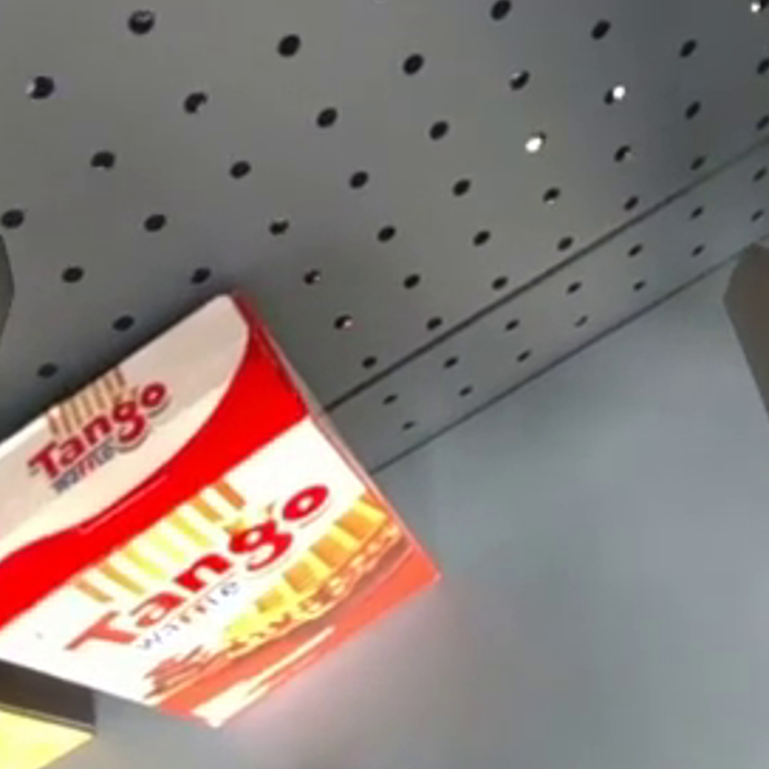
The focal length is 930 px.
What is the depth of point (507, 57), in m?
0.238
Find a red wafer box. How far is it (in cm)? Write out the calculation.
Position in the image: (185, 527)
Opposite edges: (1, 659), (332, 433)
Size in the image = sqrt((332 - 1)^2 + (659 - 433)^2) = 401 px
Physical size ≈ 10.0 cm
Depth = focal length * physical size / size in the image = 930 * 10.0 / 401 = 23.2 cm
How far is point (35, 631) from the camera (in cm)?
23.0
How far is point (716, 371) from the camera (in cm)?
33.4
